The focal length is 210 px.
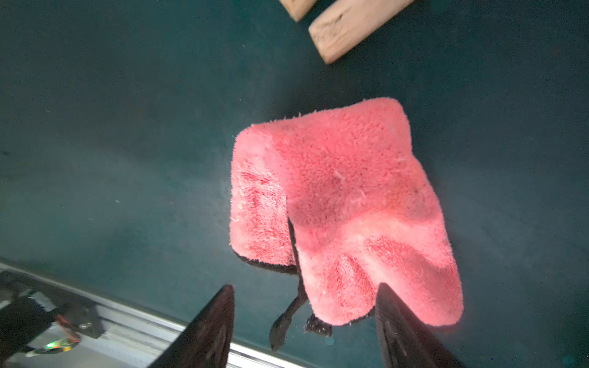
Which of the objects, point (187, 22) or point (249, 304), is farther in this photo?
point (249, 304)

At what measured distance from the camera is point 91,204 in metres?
0.25

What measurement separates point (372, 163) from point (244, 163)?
81mm

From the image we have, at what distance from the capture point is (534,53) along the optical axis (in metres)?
0.12

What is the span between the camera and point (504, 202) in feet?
0.48

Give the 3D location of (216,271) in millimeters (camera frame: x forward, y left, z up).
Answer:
(233, 94, -96)

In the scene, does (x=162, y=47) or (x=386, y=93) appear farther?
(x=162, y=47)

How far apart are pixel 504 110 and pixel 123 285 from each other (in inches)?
17.52

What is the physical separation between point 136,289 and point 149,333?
74mm

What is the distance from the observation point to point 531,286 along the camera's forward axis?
0.520 ft

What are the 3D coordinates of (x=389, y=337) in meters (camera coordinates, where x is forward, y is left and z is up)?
(0.079, -0.034, -0.056)

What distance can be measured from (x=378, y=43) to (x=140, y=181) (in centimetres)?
25.1

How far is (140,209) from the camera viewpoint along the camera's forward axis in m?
0.23

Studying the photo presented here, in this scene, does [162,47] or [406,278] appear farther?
[162,47]

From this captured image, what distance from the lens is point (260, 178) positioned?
0.15 meters

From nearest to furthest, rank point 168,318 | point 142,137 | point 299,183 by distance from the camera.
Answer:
1. point 299,183
2. point 142,137
3. point 168,318

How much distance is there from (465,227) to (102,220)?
382 mm

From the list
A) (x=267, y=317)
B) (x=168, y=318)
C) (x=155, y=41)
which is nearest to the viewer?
(x=155, y=41)

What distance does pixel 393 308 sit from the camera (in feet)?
0.25

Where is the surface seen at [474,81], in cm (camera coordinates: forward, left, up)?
(12.9, -10.9, 5.7)

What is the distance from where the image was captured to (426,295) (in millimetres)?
125

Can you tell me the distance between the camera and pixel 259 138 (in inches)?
4.47

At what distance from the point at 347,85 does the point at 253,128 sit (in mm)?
75
